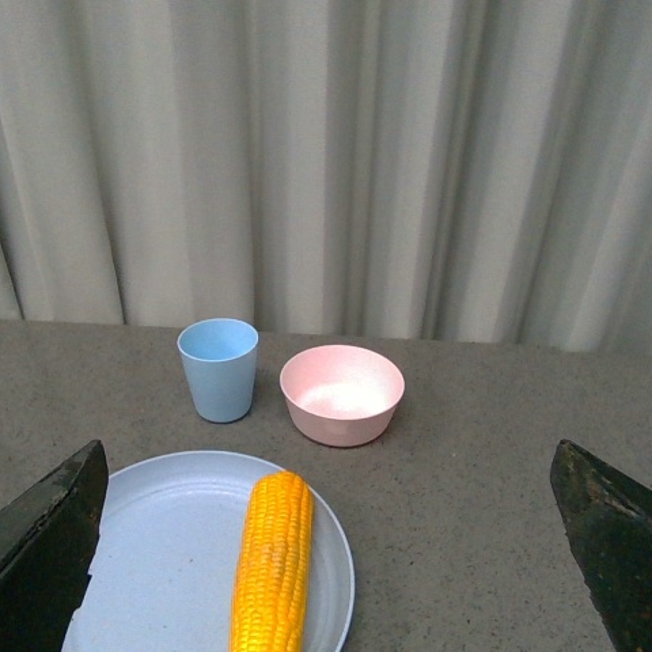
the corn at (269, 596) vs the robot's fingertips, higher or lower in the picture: lower
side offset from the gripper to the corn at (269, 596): left 1.2 centimeters
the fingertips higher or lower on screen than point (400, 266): lower
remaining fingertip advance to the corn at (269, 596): 12.6 centimeters
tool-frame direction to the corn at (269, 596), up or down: down
